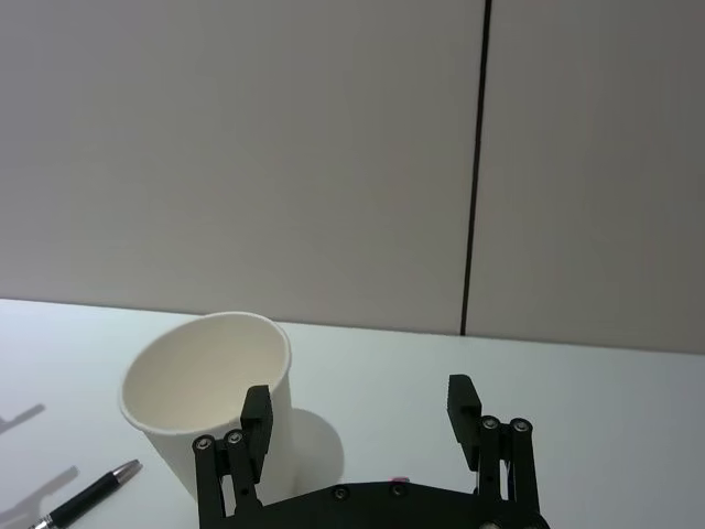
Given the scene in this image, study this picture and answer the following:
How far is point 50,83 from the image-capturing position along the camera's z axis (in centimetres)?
34.6

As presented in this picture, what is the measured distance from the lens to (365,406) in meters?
0.353

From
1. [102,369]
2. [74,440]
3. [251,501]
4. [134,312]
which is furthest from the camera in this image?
[134,312]

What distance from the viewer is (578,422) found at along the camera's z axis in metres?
0.323

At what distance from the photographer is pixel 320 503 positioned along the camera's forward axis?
106 millimetres

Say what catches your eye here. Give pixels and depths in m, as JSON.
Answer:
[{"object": "cup", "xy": [210, 386], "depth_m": 0.289}, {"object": "pen", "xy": [89, 499], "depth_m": 0.295}]

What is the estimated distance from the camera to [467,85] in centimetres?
28.3

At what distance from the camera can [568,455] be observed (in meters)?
0.303

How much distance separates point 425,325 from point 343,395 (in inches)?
4.53

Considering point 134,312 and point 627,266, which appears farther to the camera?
point 134,312

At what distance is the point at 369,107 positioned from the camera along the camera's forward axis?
30.7 cm

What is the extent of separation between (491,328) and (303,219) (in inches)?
8.10

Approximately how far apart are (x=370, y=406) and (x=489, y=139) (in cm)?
22.4

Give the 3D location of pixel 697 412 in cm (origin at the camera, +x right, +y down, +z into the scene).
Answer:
(26.1, 11.1, 32.2)

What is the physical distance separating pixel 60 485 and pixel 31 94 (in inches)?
12.25

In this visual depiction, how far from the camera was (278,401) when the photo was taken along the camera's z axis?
0.229m

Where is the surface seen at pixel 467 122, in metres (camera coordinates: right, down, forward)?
(0.082, -0.098, 0.299)

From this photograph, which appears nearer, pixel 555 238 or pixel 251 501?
pixel 251 501
